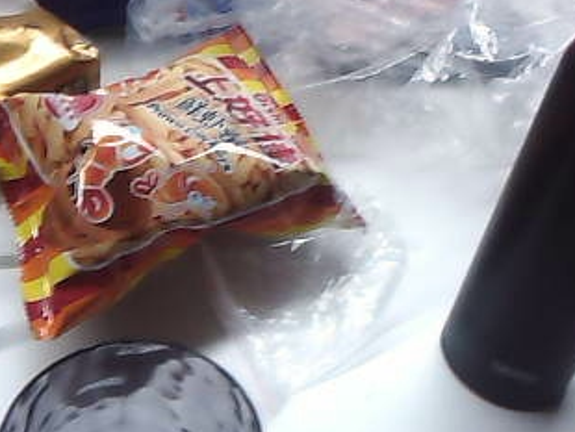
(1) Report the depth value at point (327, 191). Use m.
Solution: 0.449 m
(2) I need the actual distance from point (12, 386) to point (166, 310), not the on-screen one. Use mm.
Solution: 78 mm
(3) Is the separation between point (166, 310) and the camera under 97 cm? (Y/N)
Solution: Y
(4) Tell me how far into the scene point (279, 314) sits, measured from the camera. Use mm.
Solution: 416 mm
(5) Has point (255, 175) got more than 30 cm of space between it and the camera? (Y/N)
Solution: Y
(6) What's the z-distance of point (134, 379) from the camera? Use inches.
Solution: 11.0 in
